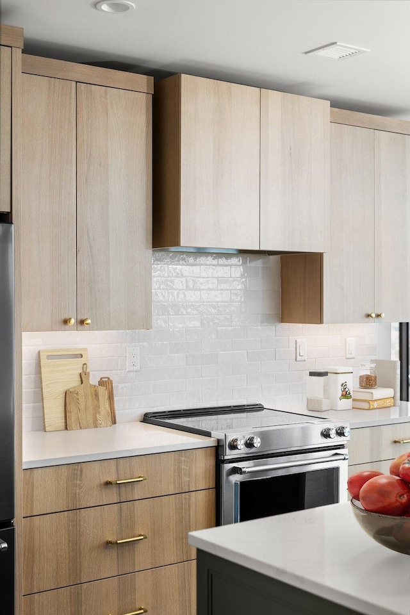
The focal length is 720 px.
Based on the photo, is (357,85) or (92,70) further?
(357,85)

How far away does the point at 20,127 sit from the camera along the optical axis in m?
2.67

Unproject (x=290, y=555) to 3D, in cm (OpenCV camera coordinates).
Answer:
(19, 56, 161)

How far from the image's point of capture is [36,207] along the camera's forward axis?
9.84ft

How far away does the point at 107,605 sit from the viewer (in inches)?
111

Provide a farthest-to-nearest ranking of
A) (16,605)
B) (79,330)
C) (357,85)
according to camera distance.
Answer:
1. (357,85)
2. (79,330)
3. (16,605)

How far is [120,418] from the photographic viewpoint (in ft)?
11.8

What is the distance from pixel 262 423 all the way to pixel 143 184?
1.26 metres

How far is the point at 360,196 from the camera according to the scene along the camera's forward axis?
4.01 m

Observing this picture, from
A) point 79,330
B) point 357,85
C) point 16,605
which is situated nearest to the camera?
point 16,605

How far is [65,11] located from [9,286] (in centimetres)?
105

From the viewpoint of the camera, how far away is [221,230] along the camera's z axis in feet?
11.1

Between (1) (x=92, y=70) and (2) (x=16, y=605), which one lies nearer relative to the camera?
(2) (x=16, y=605)

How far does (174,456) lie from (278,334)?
1368 millimetres

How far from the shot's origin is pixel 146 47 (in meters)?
3.07

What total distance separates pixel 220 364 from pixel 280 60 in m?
1.61

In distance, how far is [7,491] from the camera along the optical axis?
2527 mm

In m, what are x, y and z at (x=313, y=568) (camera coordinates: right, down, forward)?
(0.23, 0.56, 1.53)

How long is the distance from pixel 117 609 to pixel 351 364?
224 cm

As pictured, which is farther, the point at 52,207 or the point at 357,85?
the point at 357,85

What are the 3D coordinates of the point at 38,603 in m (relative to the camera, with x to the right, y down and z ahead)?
(-0.62, 1.10, 2.68)

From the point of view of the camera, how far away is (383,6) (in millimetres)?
2654

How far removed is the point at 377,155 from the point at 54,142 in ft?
6.33
